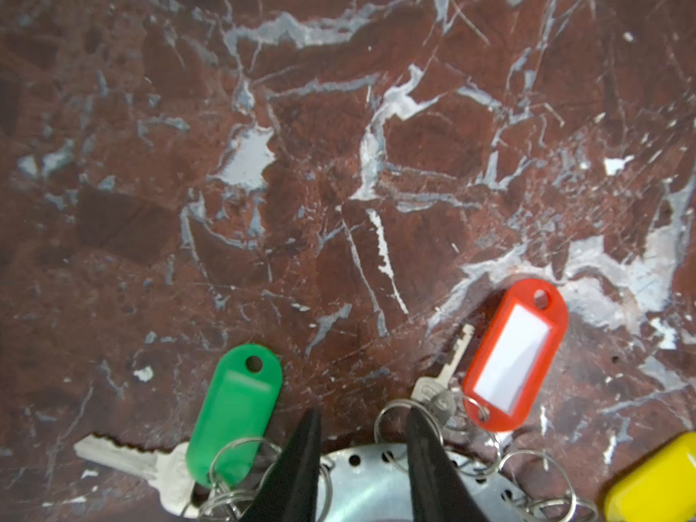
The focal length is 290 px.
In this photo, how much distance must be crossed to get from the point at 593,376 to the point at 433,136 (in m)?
0.096

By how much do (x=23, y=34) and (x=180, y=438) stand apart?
132 mm

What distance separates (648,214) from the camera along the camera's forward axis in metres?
0.092

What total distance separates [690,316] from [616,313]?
0.026 meters

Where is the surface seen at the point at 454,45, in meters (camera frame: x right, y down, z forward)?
(0.033, -0.063, 0.089)

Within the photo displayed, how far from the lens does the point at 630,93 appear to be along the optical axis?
8.8 centimetres

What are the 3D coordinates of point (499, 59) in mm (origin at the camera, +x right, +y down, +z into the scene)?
(48, -59, 89)

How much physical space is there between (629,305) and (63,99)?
197mm

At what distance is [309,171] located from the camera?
0.314 ft

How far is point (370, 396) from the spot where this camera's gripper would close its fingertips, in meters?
0.011

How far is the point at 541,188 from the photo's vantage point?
9.3 cm

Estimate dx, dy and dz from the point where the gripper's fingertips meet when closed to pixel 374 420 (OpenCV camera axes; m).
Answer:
(0.005, 0.003, 0.010)

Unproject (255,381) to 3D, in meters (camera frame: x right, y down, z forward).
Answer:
(-0.031, 0.038, 0.101)

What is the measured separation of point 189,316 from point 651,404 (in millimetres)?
166

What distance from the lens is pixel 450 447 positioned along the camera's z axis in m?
0.104

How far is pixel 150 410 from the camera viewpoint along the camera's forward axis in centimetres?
10.8

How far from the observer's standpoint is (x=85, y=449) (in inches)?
4.30

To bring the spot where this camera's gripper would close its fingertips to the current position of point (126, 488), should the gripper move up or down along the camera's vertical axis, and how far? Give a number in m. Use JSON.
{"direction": "down", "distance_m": 0.028}

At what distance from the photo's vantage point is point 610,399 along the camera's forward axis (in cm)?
10.0

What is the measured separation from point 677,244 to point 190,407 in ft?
0.577

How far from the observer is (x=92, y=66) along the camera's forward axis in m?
0.096

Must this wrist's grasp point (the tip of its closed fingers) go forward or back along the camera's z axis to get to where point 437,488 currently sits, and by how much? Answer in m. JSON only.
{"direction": "back", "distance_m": 0.031}
